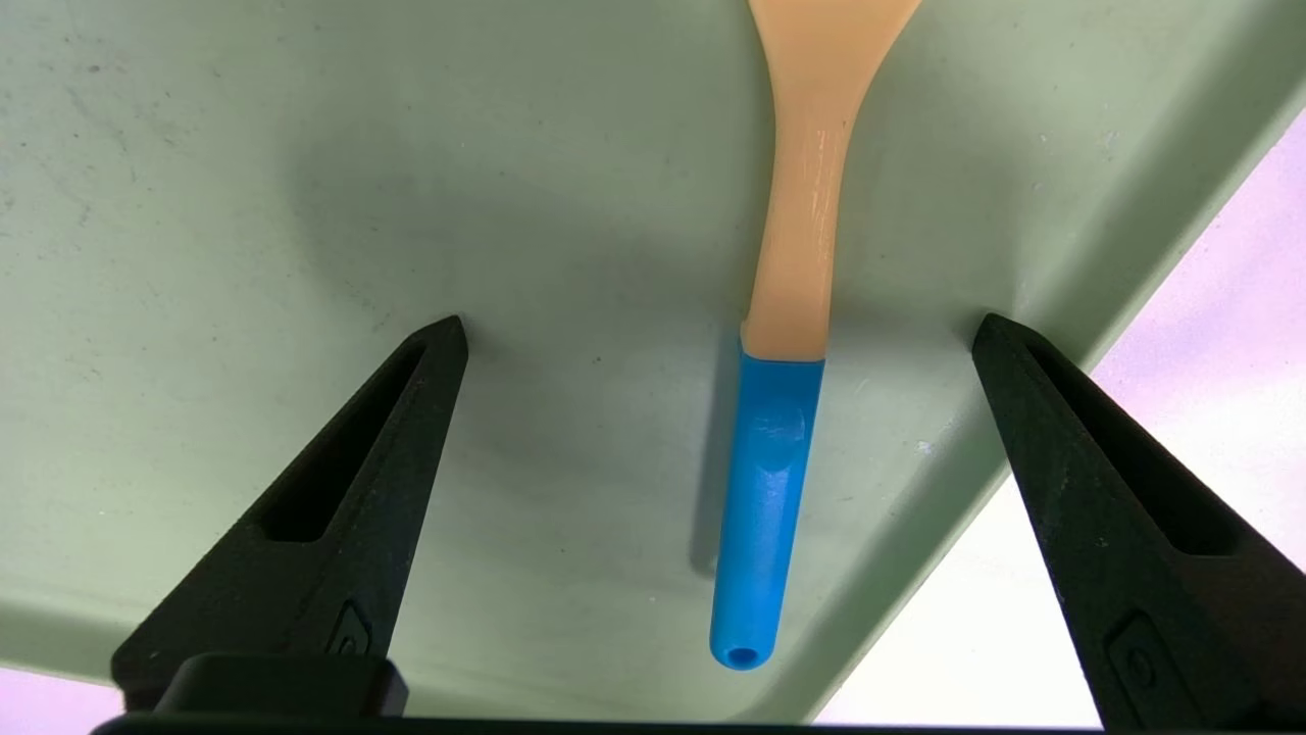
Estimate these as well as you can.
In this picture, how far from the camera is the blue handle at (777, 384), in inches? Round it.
4 inches
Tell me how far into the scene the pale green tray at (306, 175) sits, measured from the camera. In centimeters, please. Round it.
11 centimeters
